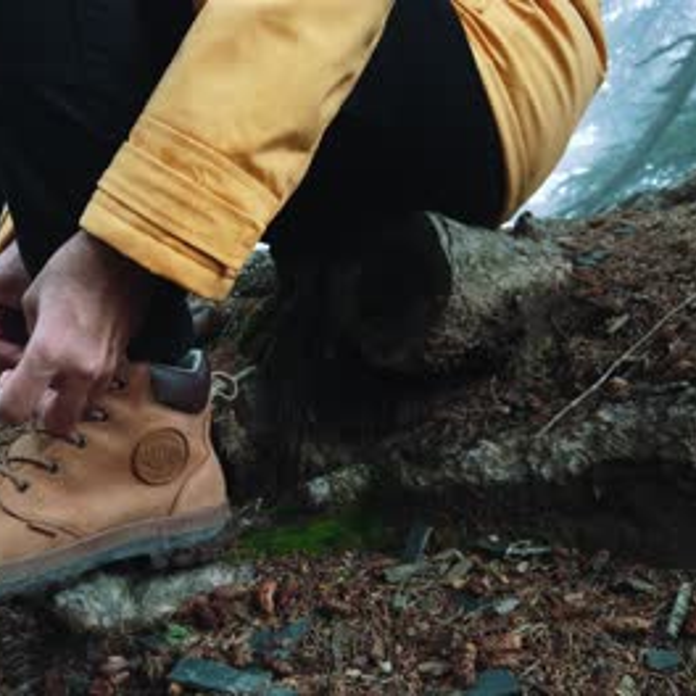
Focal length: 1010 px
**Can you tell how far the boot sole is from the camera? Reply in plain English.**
The boot sole is at a depth of 680 millimetres.

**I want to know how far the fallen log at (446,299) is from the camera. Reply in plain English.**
From where the picture was taken, the fallen log at (446,299) is about 758 millimetres away.

